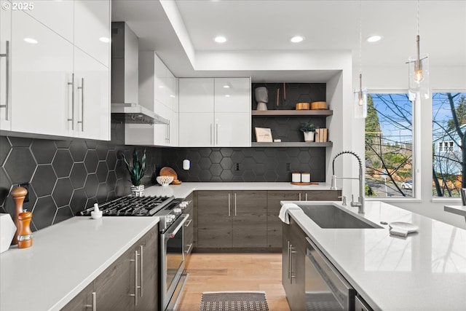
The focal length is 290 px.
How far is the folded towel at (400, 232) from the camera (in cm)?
151.6
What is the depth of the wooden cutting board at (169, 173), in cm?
420.7
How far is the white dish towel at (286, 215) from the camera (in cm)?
228.7
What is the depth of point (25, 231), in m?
1.346
